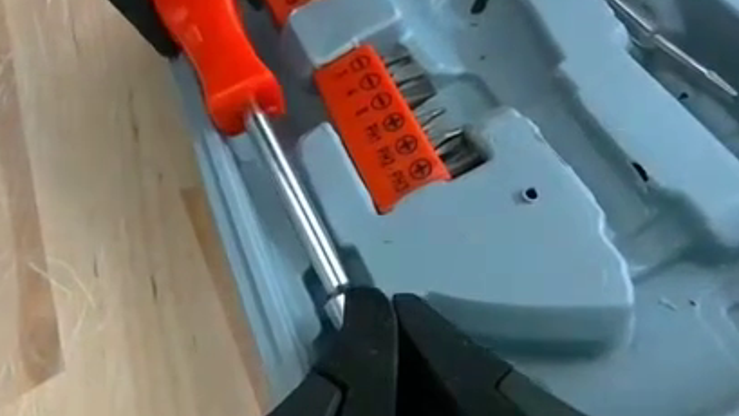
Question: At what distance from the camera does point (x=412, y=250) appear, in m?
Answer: Around 0.104m.

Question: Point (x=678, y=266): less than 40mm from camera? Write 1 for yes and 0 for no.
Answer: 0

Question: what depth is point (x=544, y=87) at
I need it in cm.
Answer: I'd estimate 12.1cm.

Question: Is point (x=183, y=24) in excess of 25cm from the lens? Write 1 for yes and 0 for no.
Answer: 0

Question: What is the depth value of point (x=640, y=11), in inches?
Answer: Point (x=640, y=11) sits about 4.9in away.

